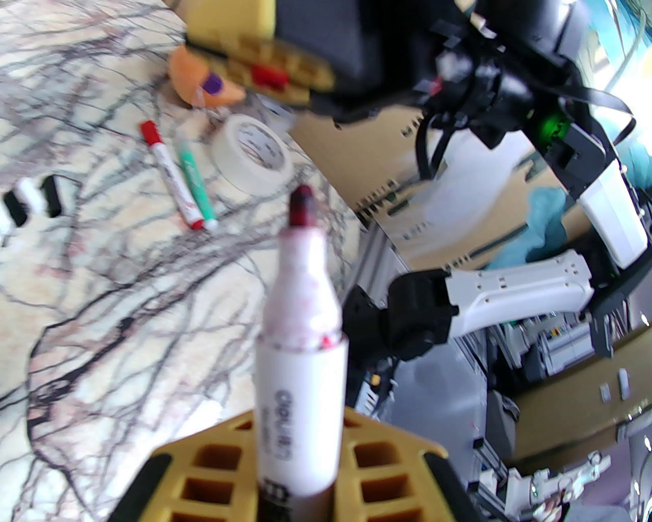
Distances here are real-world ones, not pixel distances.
What's the spatial distance between pixel (459,437) and pixel (354,427)? Use a full sentence.
Going straight from pixel (459,437) to pixel (354,427) covers 65.5 cm.

Along the viewing direction, how far away is pixel (51,338)? Use a full sentence.
The photo places pixel (51,338) at a depth of 19.2 cm.

I need to know: is pixel (201,339) nearer the camera than pixel (365,323) is? Reply YES or NO.
YES

Depth of pixel (459,437) from the viewer? Use a full sentence.
Pixel (459,437) sits 54.3 cm from the camera.

State how much farther from the camera pixel (257,68) is than pixel (292,427). Use a full sentence.
The depth of pixel (257,68) exceeds that of pixel (292,427) by 7.9 cm.

distance from camera to pixel (354,427)? Use a full sentence.
The estimated depth of pixel (354,427) from the camera is 7.3 cm.

